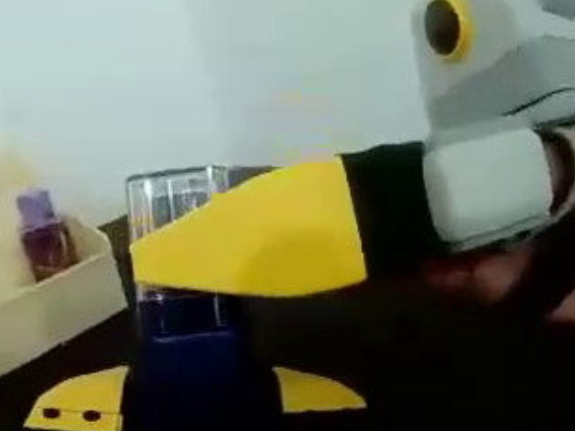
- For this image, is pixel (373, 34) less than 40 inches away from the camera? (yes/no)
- yes
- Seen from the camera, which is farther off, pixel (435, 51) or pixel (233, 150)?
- pixel (233, 150)
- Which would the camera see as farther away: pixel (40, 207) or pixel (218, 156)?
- pixel (218, 156)
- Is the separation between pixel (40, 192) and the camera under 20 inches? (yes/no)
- yes
